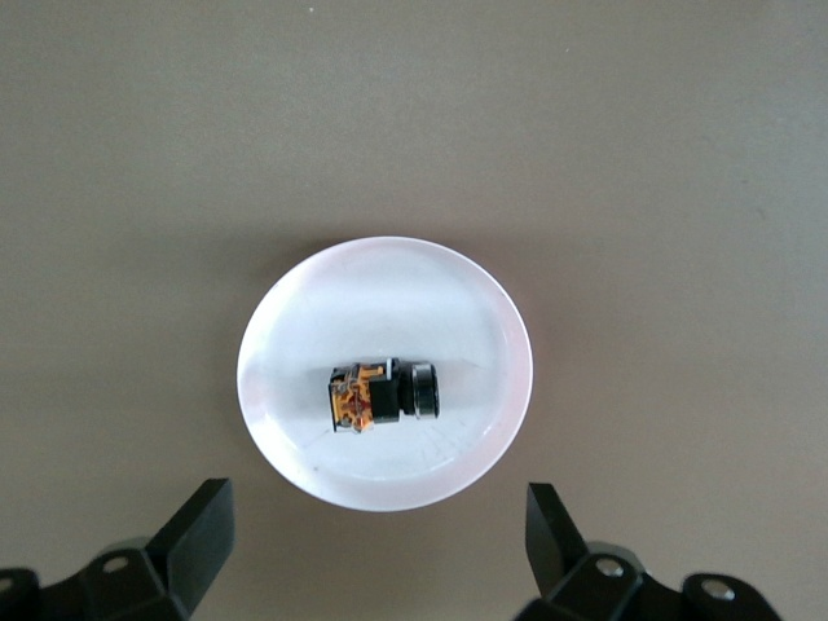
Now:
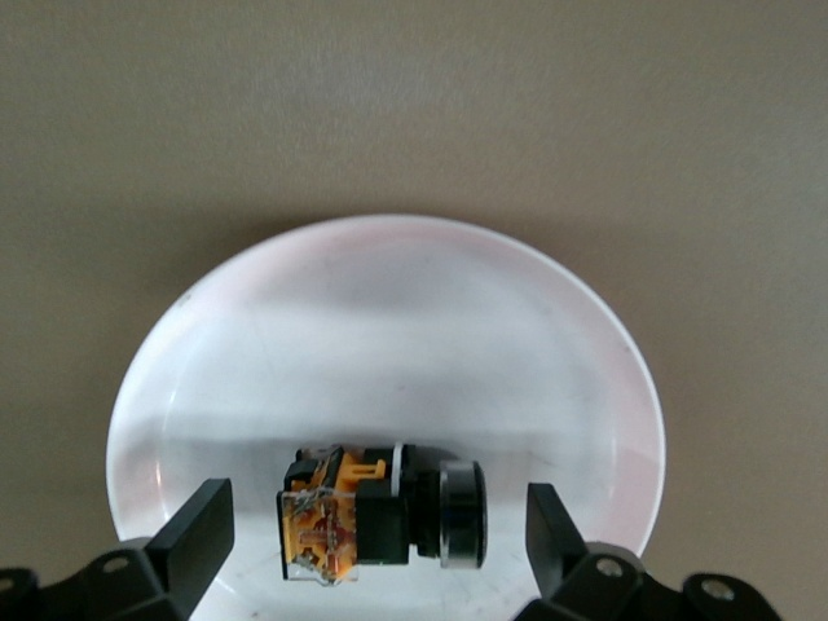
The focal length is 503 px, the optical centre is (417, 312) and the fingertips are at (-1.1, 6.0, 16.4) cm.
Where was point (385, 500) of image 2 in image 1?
[384, 382]
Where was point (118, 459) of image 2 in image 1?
[241, 376]
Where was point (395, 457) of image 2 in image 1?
[387, 363]
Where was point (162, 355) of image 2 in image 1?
[259, 322]
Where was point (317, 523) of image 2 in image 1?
[350, 399]
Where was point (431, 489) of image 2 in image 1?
[408, 378]
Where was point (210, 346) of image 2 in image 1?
[282, 315]
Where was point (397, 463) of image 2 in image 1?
[389, 366]
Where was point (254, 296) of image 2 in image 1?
[305, 286]
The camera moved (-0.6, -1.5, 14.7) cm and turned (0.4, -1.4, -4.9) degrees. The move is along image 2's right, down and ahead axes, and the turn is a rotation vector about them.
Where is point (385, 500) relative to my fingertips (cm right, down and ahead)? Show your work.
In image 1: (384, 382)
Lens distortion: small
Corrected for the turn = (384, 382) rotated by (-0.4, 1.4, 4.9) degrees = (390, 383)
Parallax in y = 383 - 500 = -117 px
Pixels from centre = 383 - 312 = 71 px
Depth = (focal length * move down - pixels from centre * move ahead) / parallax = (503 * (-1.5) - 71 * 14.7) / (-117) = (-754.5 - 1043.7) / (-117) = -1798.2 / (-117) = 15.4 cm
Right of the camera = (x - centre x) * depth / focal length = (385 - 417) * 15.4 / 503 = -1.0 cm
Down from the camera = (y - centre y) * depth / focal length = (500 - 312) * 15.4 / 503 = 5.8 cm
From the fingertips = (right, down, depth) - fingertips = (-1.0, 5.8, 15.4) - (-1.1, 6.0, 16.4) = (0.1, -0.2, -1.0) cm
Would the fingertips close on that exact spot? yes
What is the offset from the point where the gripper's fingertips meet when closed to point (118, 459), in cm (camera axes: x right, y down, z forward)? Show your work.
In image 1: (241, 376)
Lens distortion: small
Corrected for the turn = (241, 376) rotated by (-0.4, 1.4, 4.9) degrees = (250, 364)
Parallax in x = 250 - 118 = 132 px
Pixels from centre = 250 - 417 = -167 px
Depth = (focal length * move right - pixels from centre * move ahead) / parallax = (503 * (-0.6) - (-167) * 14.7) / 132 = (-301.8 - (-2454.9)) / 132 = 2153.1 / 132 = 16.3 cm
Right of the camera = (x - centre x) * depth / focal length = (118 - 417) * 16.3 / 503 = -9.7 cm
Down from the camera = (y - centre y) * depth / focal length = (459 - 312) * 16.3 / 503 = 4.8 cm
From the fingertips = (right, down, depth) - fingertips = (-9.7, 4.8, 16.3) - (-1.1, 6.0, 16.4) = (-8.6, -1.2, -0.1) cm
Would the fingertips close on that exact spot? no
